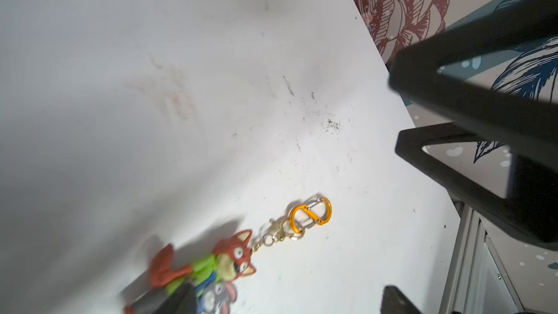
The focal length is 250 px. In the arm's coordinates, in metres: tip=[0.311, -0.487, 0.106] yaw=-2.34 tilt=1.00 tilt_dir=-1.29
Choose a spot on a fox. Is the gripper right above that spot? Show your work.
Fox: at (225, 263)
Spot straight below the gripper: (214, 279)
Gap right in the picture ≈ 0.005 m
Gap up in the picture ≈ 0.008 m
Picture right, in the arm's axes = (cos(yaw), sin(yaw)) = (cos(-2.34), sin(-2.34)) = (-0.696, -0.718)
Picture up, in the arm's axes = (-sin(yaw), cos(yaw)) = (0.718, -0.696)
Move = gap right · picture right + gap up · picture up = 0.005 · (-0.696, -0.718) + 0.008 · (0.718, -0.696) = (0.002, -0.009) m
Target = tip + move = (0.311, -0.487) + (0.002, -0.009) = (0.313, -0.496) m
Distance to move = √(0.002² + (-0.009)²) = 0.009 m
Lined up (within 0.02 m)? 0.009 < 0.02, so yes
